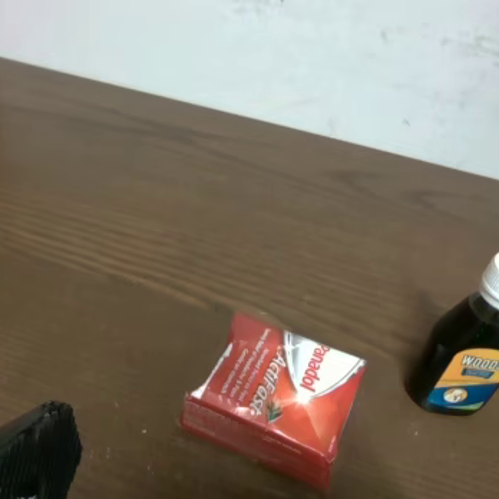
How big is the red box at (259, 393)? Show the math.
Real size ~ 7.4 cm
Edges: (211, 375), (342, 424)
Size in pixels = sqrt((342 - 211)**2 + (424 - 375)**2) = 140 px
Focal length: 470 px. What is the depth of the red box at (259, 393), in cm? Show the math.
Depth = focal length * real size / size in pixels = 470 * 7.4 / 140 = 24.8 cm
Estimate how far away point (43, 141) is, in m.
0.490
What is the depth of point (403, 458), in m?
0.268
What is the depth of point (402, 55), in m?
0.535
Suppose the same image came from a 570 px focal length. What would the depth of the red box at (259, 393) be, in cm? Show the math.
Depth = focal length * real size / size in pixels = 570 * 7.4 / 140 = 30.1 cm
